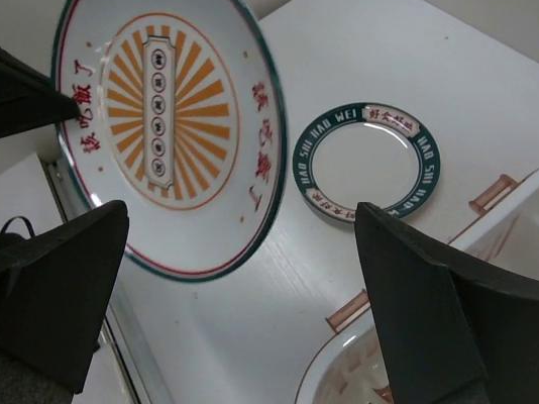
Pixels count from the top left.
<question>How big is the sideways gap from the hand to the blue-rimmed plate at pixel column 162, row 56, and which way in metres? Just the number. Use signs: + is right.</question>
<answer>-0.051</answer>
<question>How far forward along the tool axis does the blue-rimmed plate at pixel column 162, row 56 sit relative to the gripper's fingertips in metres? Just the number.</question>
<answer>0.119</answer>
